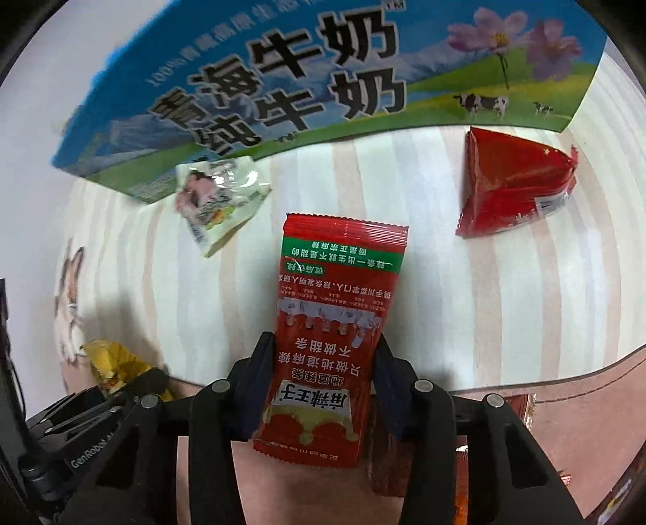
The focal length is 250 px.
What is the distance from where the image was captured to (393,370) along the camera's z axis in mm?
84

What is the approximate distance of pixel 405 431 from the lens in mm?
61

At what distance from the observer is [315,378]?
99 mm

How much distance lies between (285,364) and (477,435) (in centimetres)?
8.1

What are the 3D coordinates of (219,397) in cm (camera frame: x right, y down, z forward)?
(-3.3, 4.0, 6.8)

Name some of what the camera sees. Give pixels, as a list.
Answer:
- milk carton [283,81]
- white packet [218,198]
- yellow snack packet [113,364]
- red triangular packet [517,182]

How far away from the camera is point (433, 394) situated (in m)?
0.07

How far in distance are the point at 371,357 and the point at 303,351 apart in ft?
0.09

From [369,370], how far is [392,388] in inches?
0.83

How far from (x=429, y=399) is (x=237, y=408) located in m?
0.06

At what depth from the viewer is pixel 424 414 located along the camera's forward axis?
0.203ft

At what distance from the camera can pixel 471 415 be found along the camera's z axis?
62 millimetres

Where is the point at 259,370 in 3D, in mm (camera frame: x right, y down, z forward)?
(-24, 37, 88)

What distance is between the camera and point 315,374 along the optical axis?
3.90 inches

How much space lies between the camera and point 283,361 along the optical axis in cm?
10.1
